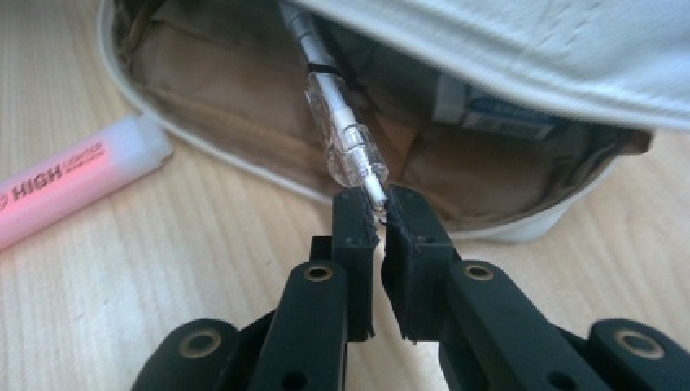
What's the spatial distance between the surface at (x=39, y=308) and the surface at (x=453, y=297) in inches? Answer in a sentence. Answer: That's roughly 6.0in.
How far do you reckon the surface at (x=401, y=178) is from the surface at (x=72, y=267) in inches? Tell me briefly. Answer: About 5.2in apart.
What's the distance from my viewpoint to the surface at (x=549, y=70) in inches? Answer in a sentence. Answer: The surface at (x=549, y=70) sits about 3.0in away.
